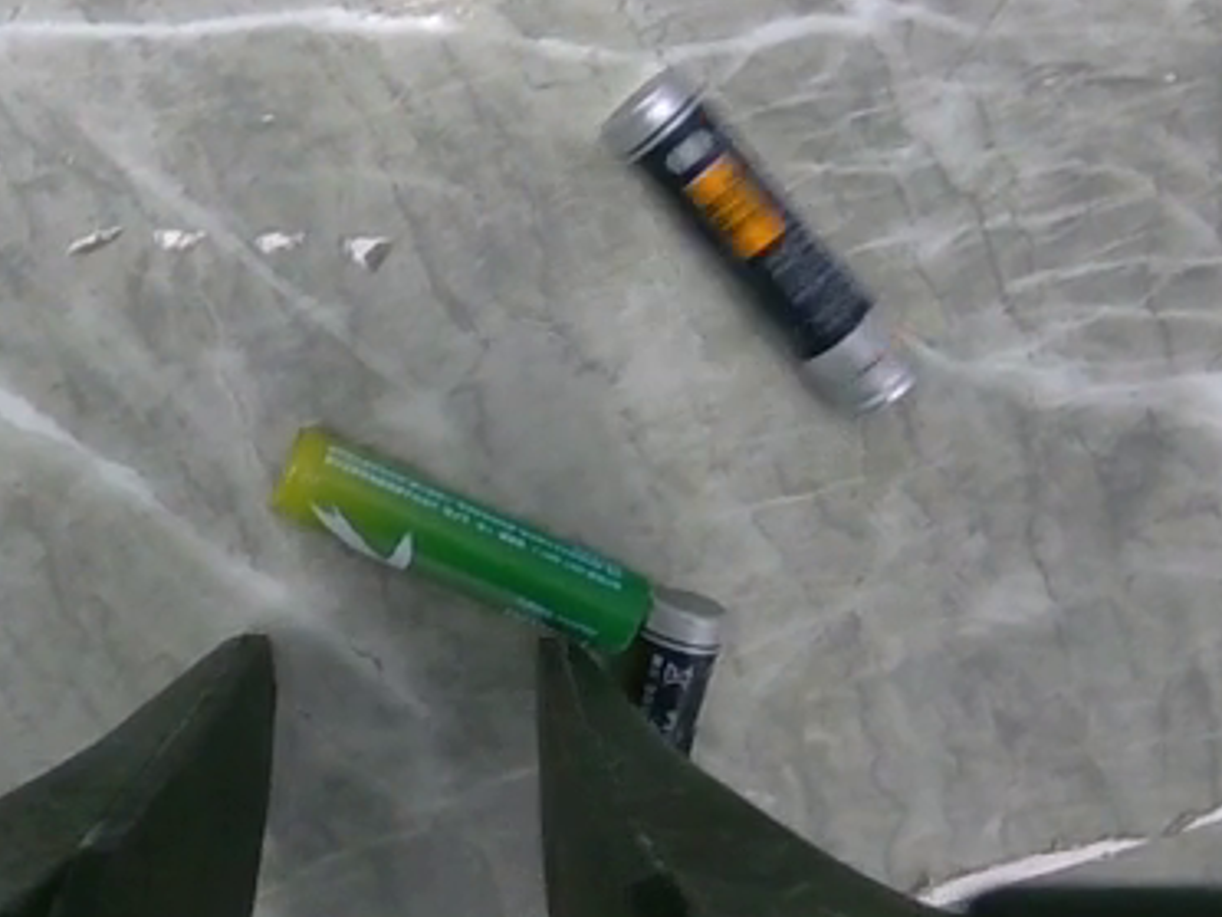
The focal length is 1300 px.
[request] Quick question, how long is the green battery in mm? Leave out the unit.
[reply] 43
[request] Tell me the distance from the viewpoint to the green battery. Use mm. Leave out the unit.
[reply] 139
